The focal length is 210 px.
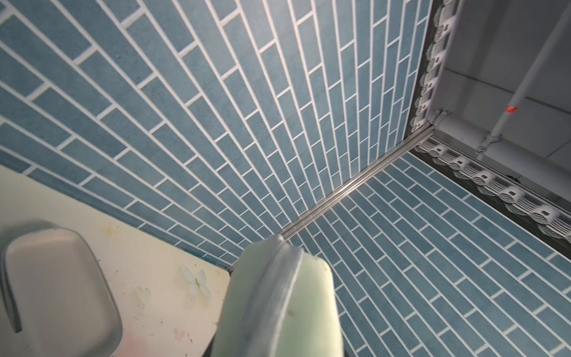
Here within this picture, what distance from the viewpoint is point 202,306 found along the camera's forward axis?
1.646 feet

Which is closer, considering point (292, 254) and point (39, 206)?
point (292, 254)

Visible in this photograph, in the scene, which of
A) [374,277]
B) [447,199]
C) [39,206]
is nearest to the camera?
[39,206]

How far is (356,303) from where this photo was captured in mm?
634

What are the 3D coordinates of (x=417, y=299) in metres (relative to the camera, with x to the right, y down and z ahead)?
(0.372, 0.324, 0.599)

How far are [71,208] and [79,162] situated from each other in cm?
7.4

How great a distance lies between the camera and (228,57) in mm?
371

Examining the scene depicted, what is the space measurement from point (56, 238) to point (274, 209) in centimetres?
52.0

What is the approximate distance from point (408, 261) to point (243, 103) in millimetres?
640

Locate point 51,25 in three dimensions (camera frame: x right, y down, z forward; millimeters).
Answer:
(-286, -176, 254)

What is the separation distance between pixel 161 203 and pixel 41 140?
0.710ft

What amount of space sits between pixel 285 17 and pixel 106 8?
0.26 metres

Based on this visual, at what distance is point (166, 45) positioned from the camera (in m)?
0.32

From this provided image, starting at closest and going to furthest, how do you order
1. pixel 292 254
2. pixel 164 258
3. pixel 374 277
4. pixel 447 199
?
pixel 292 254
pixel 164 258
pixel 374 277
pixel 447 199

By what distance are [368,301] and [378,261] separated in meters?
0.12

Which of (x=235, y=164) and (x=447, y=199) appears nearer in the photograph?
(x=235, y=164)

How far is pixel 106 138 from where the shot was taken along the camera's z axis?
0.34m

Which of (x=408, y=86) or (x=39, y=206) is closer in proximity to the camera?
(x=39, y=206)

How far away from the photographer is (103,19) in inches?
10.78

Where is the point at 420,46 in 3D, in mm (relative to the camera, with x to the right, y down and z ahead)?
(345, -316, 584)

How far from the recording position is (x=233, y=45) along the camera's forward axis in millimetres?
366

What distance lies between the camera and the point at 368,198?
0.80 meters

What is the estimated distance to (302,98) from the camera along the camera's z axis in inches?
19.59
